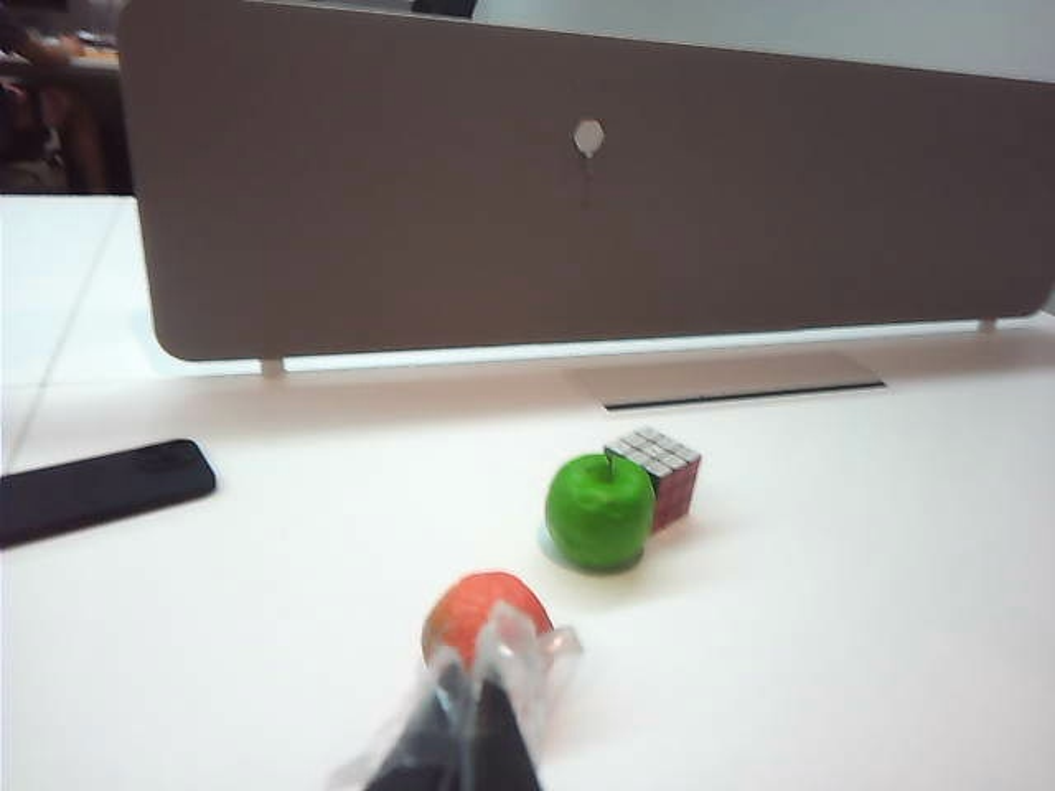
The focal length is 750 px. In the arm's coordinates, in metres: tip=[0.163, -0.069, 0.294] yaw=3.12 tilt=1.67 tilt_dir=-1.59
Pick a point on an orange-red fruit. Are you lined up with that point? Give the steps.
Orange-red fruit: at (482, 618)
Spot straight below the gripper: below the picture
Gap right in the picture ≈ -0.013 m
Gap up in the picture ≈ 0.244 m
Picture right, in the arm's axes = (cos(yaw), sin(yaw)) = (cos(3.12), sin(3.12)) = (-1.000, 0.022)
Picture up, in the arm's axes = (-sin(yaw), cos(yaw)) = (-0.022, -1.000)
Move = gap right * picture right + gap up * picture up = -0.013 * (-1.000, 0.022) + 0.244 * (-0.022, -1.000) = (0.008, -0.244) m
Target = tip + move = (0.163, -0.069) + (0.008, -0.244) = (0.171, -0.313) m
Distance to move = sqrt(0.008^2 + (-0.244)^2) = 0.244 m
Lined up (within 0.02 m)? 0.244 >= 0.02, so no
